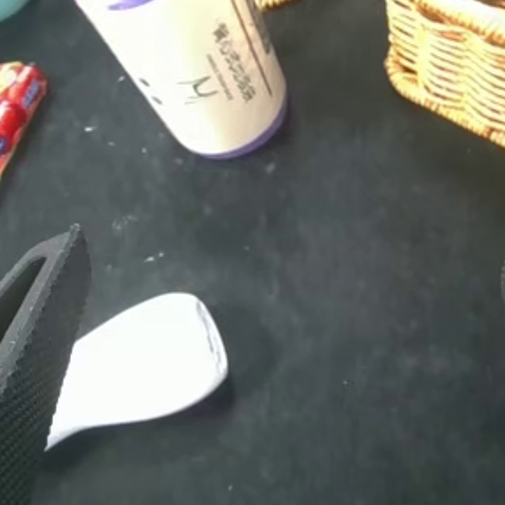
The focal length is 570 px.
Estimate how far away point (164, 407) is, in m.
0.23
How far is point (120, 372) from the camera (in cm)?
24.1
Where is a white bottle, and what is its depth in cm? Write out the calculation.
Pixel: (141, 372)
Edges: (109, 319), (143, 421)
Apparent size = √((143 − 109)² + (421 − 319)²) = 108 px
Real size ≈ 4.7 cm
Depth = focal length × real size ÷ apparent size = 570 × 4.7 ÷ 108 = 24.8 cm
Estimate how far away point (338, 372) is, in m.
0.24
